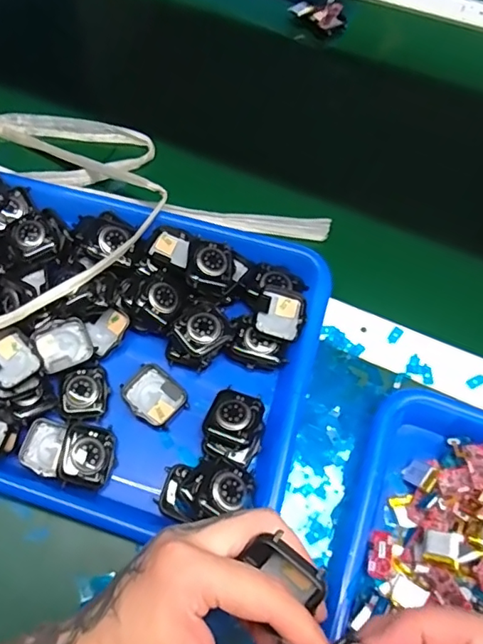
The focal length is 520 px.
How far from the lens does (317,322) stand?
0.40 m

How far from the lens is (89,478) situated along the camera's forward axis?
347mm

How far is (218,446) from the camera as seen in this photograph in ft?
1.21

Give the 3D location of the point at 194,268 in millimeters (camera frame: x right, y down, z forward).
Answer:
(-41, -40, 398)

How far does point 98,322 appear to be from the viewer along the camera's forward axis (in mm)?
399

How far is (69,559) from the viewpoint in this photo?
1.136 feet

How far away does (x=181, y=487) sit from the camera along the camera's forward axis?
344mm

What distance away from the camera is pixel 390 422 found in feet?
1.25

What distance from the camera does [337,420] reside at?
0.40 metres

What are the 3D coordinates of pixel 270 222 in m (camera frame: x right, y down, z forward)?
(0.019, -0.086, 0.468)

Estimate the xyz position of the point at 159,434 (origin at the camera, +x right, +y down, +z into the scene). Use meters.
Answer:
(-0.065, 0.085, 0.375)

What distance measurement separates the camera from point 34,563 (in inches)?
13.42
